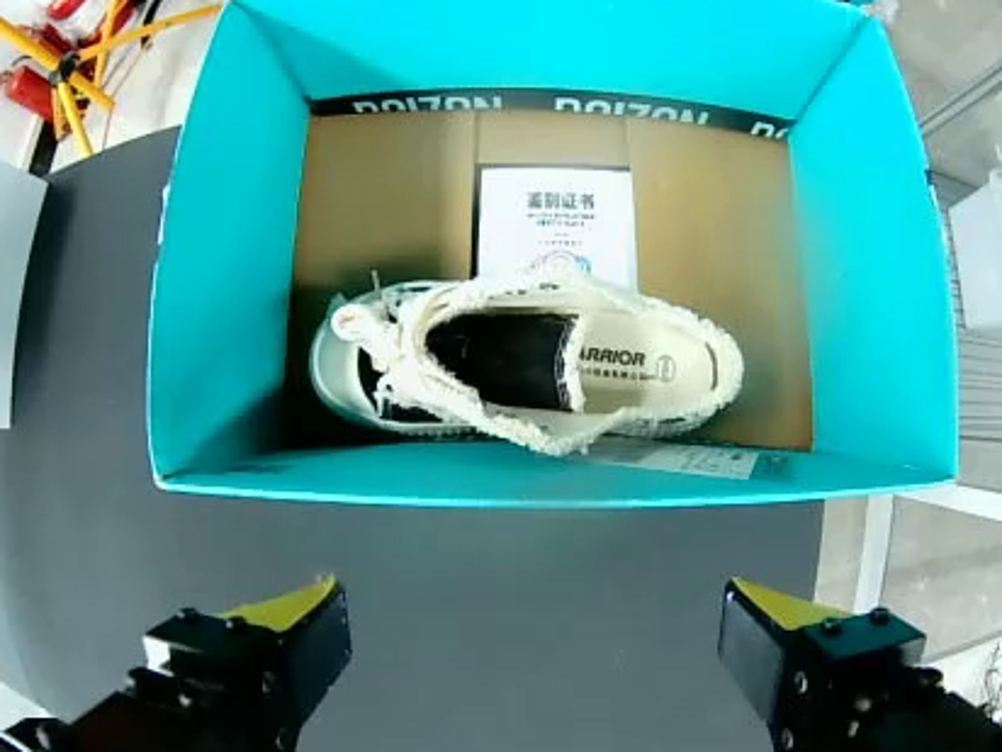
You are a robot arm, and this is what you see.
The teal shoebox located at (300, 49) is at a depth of 25.6 centimetres.
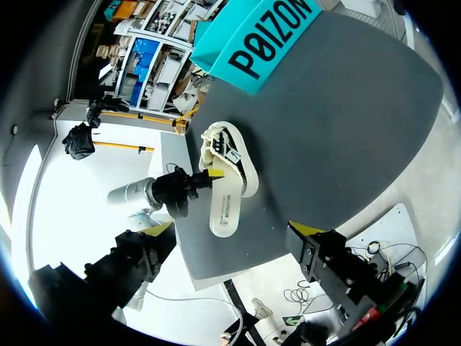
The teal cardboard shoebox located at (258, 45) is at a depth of 26.8 centimetres.
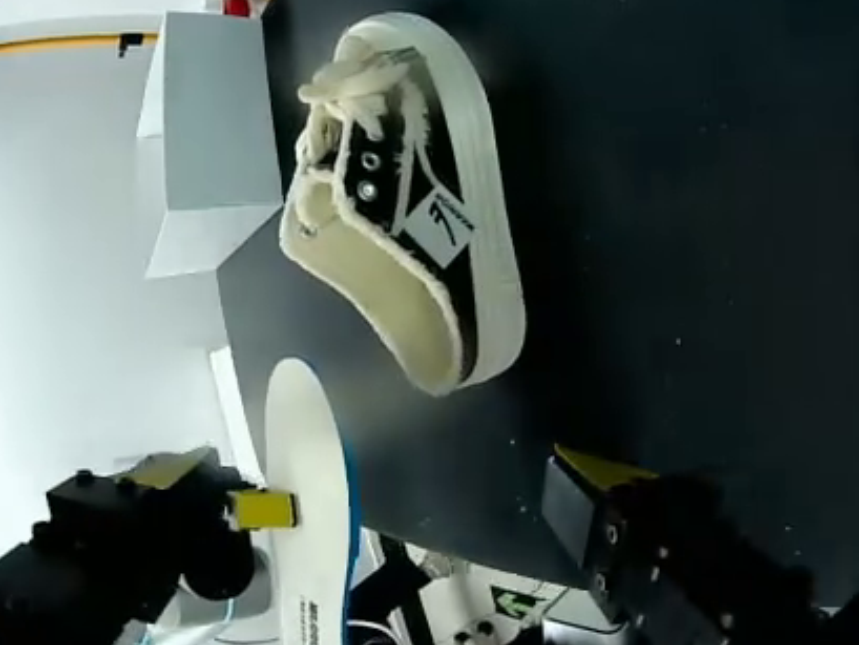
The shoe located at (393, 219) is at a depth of 21.9 centimetres.
